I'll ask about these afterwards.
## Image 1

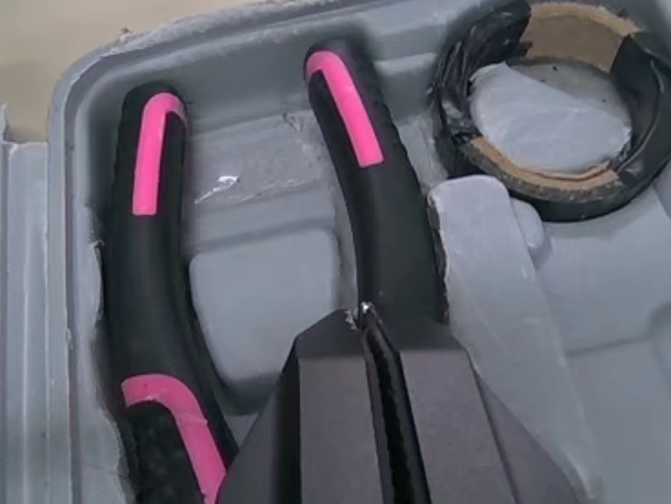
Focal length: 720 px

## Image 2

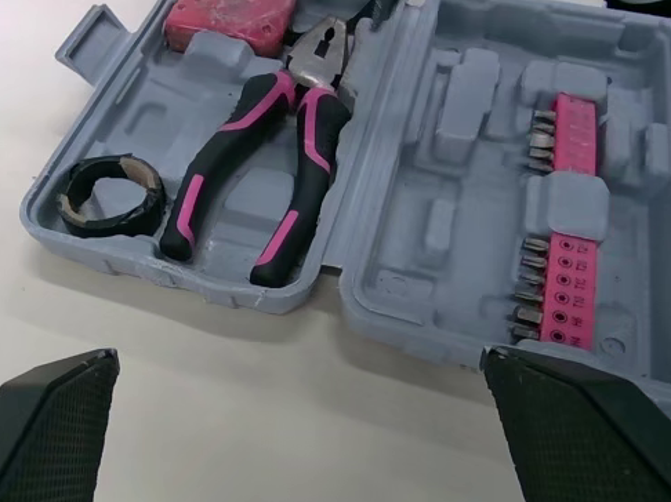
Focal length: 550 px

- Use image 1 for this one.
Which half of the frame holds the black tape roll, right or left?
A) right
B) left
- A)
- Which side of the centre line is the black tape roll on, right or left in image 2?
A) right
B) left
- B)
